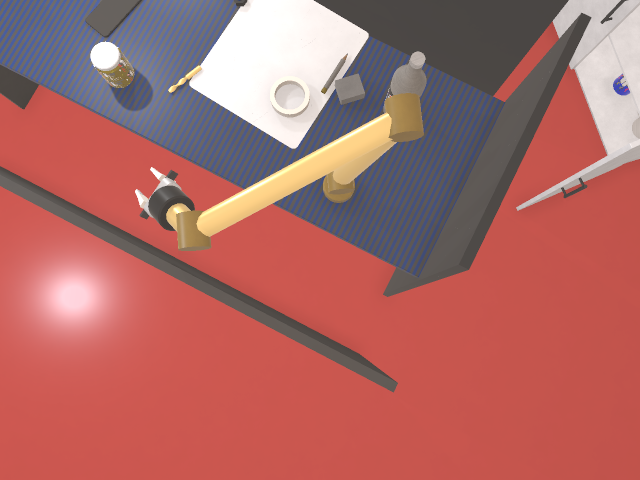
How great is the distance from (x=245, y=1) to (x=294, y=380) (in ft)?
4.264

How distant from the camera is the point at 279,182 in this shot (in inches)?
41.37

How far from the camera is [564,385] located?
7.291ft

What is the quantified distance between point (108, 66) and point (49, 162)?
103.8 cm

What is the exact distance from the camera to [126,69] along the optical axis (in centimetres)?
149.0

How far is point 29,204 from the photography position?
2.297 metres

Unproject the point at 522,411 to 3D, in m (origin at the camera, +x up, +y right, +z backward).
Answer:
(-0.620, 0.732, -2.209)

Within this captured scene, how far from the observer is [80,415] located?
2.197 metres

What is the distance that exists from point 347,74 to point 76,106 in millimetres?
1281

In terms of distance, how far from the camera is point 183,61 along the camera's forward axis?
61.43 inches

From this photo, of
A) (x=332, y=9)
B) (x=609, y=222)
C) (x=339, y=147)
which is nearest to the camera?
(x=339, y=147)

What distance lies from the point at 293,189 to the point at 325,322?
49.32 inches

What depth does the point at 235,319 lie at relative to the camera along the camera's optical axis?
7.367 ft

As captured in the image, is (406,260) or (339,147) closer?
(339,147)

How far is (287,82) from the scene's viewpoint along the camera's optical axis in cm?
154.1

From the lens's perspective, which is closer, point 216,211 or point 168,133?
point 216,211

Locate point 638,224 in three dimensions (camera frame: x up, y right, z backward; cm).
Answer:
(5.8, 120.0, -230.2)
